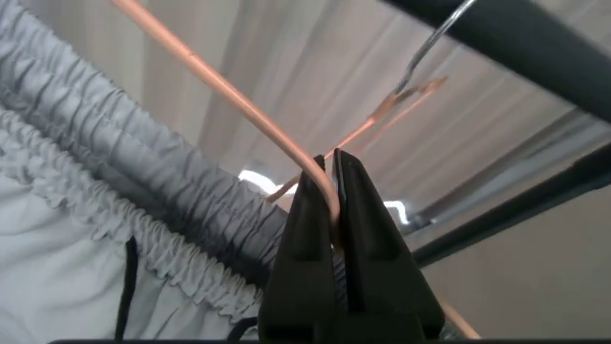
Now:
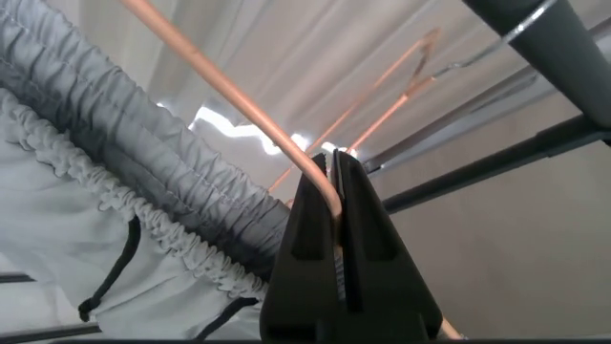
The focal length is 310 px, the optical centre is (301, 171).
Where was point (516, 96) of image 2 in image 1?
[577, 137]
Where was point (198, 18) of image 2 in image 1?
[237, 86]
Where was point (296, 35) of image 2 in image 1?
[329, 94]
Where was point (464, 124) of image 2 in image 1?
[520, 171]
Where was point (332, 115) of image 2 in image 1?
[373, 168]
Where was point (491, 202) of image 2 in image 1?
[566, 258]
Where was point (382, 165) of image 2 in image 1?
[433, 220]
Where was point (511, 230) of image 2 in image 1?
[600, 294]
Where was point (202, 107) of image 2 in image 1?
[246, 169]
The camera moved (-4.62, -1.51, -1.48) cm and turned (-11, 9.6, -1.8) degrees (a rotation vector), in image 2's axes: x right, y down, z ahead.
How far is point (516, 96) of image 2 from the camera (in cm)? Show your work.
Same point in image 1: (577, 137)
Lens distortion: too large to triangulate
Depth: about 113.2 cm
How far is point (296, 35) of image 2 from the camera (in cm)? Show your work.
Same point in image 1: (329, 94)
Lens distortion: small
With the camera's turn undone = (329, 94) rotated by (11, -9.6, 1.8) degrees = (280, 27)
Shift in x = 280 - 296 = -16 px
Pixels from centre = 280 - 301 = -21 px
Depth = (focal length * move right - pixels from centre * move ahead) / shift = (310 * (-4.62) - (-21) * (-1.48)) / (-16) = (-1432.2 - 31.08) / (-16) = -1463.28 / (-16) = 91.5 cm
